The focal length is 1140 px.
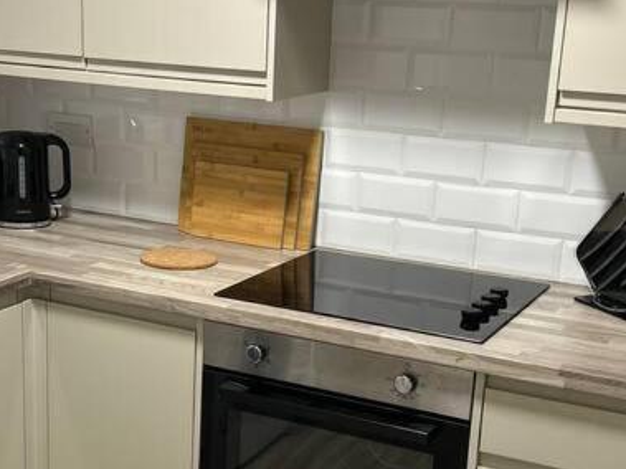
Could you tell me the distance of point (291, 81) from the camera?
8.65 ft

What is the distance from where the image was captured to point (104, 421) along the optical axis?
8.43ft

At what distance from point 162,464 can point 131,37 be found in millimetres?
995

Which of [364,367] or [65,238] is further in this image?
[65,238]

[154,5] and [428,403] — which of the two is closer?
[428,403]

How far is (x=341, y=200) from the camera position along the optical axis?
113 inches

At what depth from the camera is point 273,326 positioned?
7.60 ft

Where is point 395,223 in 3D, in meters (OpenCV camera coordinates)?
(0.20, -0.02, 2.81)

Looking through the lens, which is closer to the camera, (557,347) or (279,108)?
(557,347)

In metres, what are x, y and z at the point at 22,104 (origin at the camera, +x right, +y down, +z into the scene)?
(-0.83, -0.37, 3.23)

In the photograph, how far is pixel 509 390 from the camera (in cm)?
214

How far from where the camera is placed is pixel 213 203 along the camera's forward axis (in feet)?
9.71

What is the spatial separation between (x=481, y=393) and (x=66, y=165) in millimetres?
1348

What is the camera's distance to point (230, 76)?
8.55 ft

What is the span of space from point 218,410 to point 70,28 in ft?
3.31

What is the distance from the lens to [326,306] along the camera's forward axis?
239 centimetres

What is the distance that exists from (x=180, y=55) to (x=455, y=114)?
650 mm

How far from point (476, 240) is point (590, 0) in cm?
69

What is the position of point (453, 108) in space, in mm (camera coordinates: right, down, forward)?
(324, -291, 2704)

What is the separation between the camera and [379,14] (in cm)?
274

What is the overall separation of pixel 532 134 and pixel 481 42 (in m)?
0.24
